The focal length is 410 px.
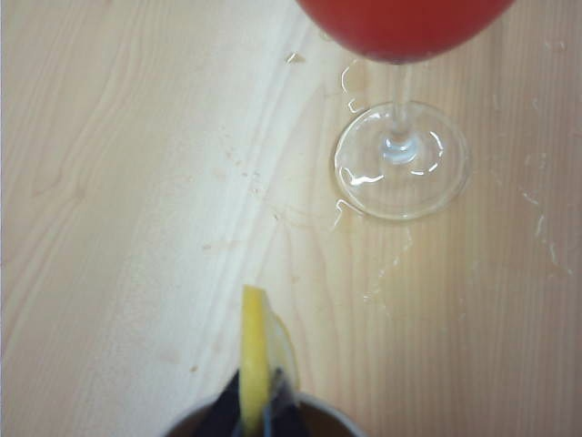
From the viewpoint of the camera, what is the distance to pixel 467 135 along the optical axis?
23.2cm

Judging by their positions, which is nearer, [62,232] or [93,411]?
[93,411]

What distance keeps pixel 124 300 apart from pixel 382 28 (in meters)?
0.206

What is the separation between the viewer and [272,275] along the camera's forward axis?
0.227 meters

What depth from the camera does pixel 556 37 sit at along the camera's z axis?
24.1cm

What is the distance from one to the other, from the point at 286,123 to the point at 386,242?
9.8cm

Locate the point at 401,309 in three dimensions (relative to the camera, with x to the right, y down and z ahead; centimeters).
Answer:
(5.2, 4.5, 20.8)

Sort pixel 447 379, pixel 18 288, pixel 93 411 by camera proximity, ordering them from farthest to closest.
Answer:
pixel 18 288
pixel 93 411
pixel 447 379

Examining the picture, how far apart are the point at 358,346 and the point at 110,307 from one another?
143mm

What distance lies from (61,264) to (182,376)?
4.26 inches

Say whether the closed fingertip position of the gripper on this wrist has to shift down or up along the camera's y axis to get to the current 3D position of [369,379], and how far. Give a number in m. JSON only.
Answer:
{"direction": "down", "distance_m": 0.039}

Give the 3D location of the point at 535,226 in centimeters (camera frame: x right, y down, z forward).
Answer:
(11.9, 0.3, 20.9)

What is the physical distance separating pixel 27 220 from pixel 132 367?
127 mm

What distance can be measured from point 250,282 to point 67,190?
0.145 metres

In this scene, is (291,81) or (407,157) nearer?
(407,157)

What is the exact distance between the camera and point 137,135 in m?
0.279

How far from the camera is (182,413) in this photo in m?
0.212

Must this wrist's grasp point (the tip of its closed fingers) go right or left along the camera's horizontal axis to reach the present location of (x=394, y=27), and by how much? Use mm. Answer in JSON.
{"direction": "right", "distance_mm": 32}

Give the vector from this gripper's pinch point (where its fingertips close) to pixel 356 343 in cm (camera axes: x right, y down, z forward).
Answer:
(3.8, 2.4, 11.2)

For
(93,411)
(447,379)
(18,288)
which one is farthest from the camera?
(18,288)

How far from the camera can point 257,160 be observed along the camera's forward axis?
25.4 centimetres

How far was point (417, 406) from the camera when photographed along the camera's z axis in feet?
0.631

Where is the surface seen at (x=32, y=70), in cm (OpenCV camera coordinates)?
(-20.6, -11.5, 32.0)

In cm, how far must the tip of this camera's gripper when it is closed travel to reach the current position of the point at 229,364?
12.9

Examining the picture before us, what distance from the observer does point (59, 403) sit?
0.744 feet

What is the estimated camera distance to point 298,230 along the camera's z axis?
0.233 m
